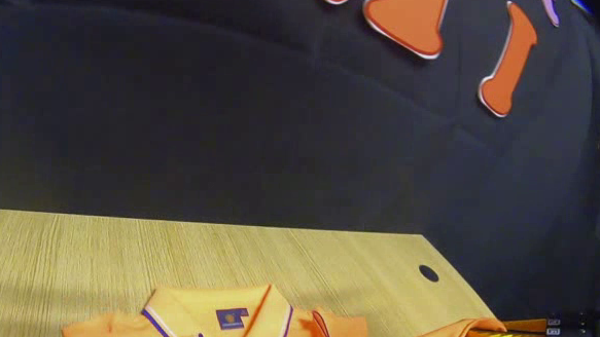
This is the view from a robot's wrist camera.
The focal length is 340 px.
Operator: i need the depth for point (91, 276)
(Unit: m)
Robot: 0.298
Operator: The small dark label at (233, 319): more than 0.15 meters from the lens or not? Return a boolean.
Robot: true
Operator: Give me the range from the camera to point (190, 248). (Unit: m)
Robot: 0.430
Operator: depth from camera for point (196, 165)
(Unit: m)
Robot: 0.432
Operator: Tell me the distance from the viewpoint to point (336, 37). (Unit: m)
Robot: 0.418
